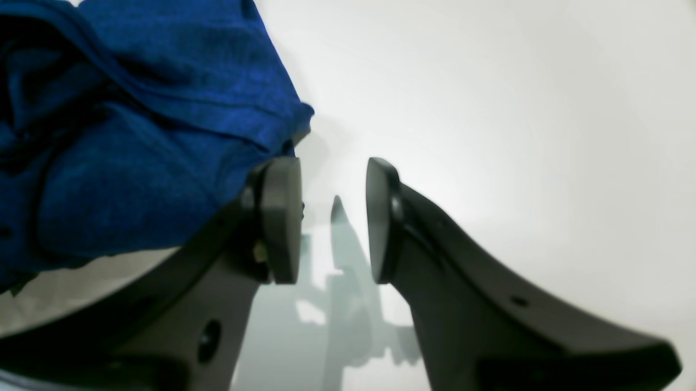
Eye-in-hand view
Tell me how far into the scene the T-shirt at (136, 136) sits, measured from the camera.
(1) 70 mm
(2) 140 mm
(2) 140 mm
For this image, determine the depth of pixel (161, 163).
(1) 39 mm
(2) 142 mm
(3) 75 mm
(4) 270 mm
(2) 142 mm
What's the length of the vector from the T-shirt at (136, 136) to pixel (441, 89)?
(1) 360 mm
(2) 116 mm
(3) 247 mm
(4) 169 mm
(4) 169 mm
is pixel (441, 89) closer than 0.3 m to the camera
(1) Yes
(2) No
(1) Yes
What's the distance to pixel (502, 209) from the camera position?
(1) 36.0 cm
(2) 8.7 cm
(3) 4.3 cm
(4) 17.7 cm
(4) 17.7 cm
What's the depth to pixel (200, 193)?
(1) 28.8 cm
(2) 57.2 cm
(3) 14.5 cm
(3) 14.5 cm
